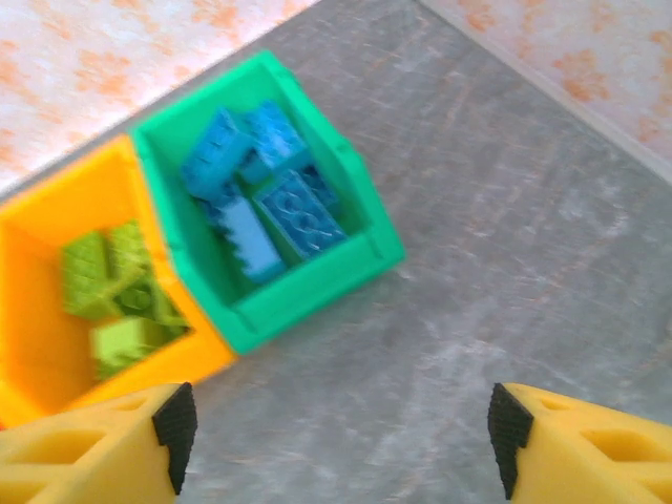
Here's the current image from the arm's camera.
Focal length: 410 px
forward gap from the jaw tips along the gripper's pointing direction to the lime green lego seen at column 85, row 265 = 21.1 cm.
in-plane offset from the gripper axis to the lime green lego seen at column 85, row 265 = Left 19.9 cm; down 7.8 cm.
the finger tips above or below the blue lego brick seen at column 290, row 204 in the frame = Below.
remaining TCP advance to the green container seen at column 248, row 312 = 13.4 cm.
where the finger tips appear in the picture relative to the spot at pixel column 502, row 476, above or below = Above.
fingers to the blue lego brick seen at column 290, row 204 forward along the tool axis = 19.9 cm.
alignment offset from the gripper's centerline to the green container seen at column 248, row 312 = Left 5.5 cm; down 6.8 cm.
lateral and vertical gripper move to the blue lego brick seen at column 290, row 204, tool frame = Left 3.5 cm; down 2.4 cm.
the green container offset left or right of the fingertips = Left 5.5 cm.
